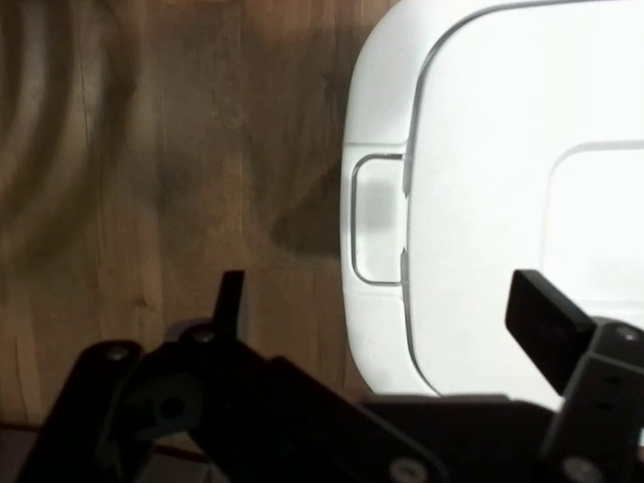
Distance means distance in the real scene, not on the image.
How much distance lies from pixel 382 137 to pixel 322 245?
24.31 inches

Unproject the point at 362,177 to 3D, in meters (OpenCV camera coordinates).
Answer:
(0.026, -0.042, 0.326)

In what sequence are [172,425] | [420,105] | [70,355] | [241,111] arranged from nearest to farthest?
[172,425] → [420,105] → [241,111] → [70,355]

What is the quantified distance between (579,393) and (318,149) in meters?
0.827

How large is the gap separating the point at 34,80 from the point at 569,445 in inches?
41.85

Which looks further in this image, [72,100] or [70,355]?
[70,355]

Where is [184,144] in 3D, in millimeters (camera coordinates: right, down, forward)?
(-259, -182, 908)

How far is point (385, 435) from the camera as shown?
77 mm

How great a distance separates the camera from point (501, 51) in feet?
0.981

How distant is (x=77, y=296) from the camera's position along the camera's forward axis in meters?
0.986

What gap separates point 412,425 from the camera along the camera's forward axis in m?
0.091

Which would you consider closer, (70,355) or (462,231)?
(462,231)

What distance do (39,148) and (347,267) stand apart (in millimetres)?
838

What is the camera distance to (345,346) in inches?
38.23

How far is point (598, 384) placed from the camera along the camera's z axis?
95 millimetres

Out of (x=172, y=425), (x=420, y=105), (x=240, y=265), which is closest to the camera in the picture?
(x=172, y=425)

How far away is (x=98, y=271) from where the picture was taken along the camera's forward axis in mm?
971

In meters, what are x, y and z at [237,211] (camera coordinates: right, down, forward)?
(-0.162, -0.057, 0.927)

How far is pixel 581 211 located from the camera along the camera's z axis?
0.314m

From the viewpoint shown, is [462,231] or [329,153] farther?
[329,153]

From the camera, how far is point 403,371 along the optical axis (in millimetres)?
349

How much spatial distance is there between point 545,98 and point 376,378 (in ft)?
0.697

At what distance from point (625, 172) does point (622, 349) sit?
0.233 m
